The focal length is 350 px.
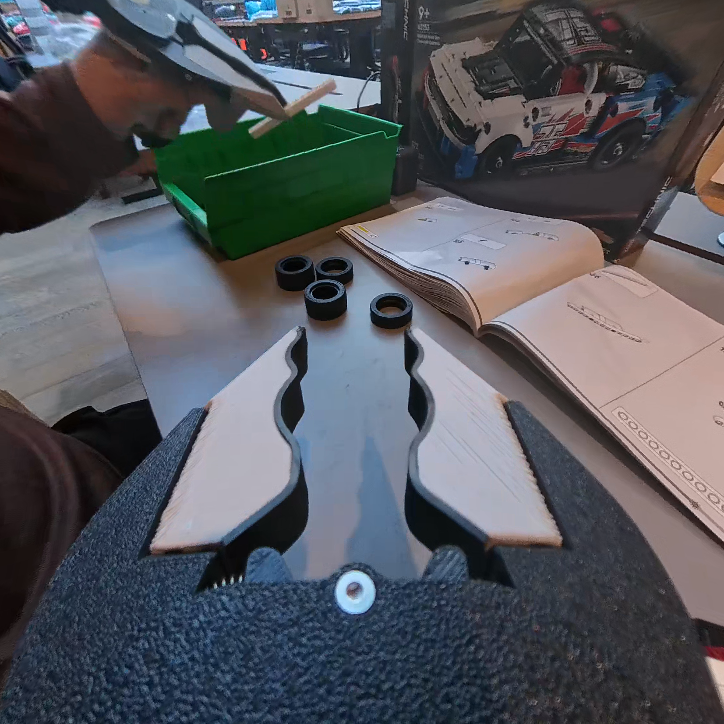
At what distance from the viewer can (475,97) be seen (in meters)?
0.471

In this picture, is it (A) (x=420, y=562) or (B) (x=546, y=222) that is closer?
(A) (x=420, y=562)

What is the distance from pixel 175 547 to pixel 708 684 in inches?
3.14

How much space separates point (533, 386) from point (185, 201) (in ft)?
1.560

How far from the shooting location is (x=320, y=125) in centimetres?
61.1

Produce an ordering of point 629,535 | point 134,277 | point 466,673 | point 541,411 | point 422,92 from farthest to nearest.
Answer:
point 422,92 > point 134,277 > point 541,411 > point 629,535 > point 466,673

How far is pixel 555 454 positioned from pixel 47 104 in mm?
468

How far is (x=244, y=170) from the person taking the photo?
1.283ft

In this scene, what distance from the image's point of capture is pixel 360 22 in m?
2.727

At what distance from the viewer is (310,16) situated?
2560 mm

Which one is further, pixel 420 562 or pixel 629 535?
pixel 420 562

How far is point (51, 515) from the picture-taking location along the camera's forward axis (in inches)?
9.77

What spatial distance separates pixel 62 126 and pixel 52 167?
0.039m

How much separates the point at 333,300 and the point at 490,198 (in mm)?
324

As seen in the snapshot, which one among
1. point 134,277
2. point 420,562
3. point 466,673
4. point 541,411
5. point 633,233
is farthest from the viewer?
point 134,277

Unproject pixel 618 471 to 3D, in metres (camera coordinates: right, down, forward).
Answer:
(0.172, 0.074, 0.237)

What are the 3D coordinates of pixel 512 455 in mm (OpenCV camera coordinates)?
(34, 21, 80)

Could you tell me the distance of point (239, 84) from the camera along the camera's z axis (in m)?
0.320

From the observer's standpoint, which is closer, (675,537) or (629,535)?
(629,535)

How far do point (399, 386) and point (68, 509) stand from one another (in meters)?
0.269

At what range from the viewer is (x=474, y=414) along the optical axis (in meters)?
0.091

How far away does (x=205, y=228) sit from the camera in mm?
419

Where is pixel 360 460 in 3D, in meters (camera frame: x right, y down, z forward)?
(-0.001, 0.071, 0.251)
